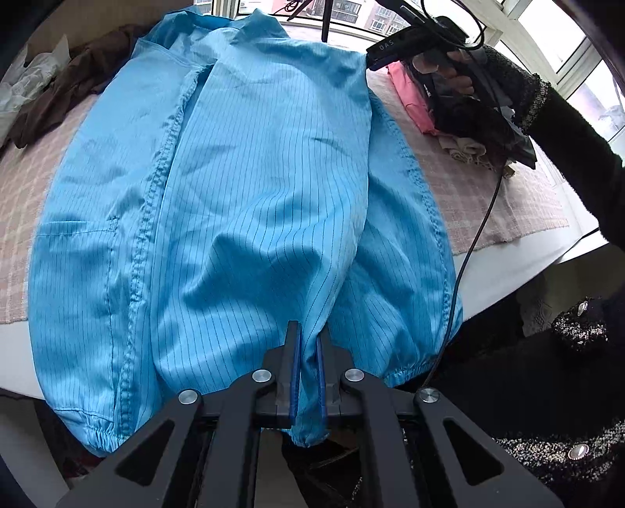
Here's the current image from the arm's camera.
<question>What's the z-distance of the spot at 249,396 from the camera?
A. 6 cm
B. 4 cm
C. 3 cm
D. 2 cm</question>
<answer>A</answer>
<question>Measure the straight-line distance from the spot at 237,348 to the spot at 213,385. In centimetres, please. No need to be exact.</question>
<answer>3 cm.</answer>
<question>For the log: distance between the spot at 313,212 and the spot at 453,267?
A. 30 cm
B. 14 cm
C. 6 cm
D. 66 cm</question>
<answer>B</answer>
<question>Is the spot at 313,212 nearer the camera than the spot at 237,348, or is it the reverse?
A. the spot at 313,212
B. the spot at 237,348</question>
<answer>B</answer>
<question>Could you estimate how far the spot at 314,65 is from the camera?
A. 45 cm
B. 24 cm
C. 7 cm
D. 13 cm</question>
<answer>B</answer>
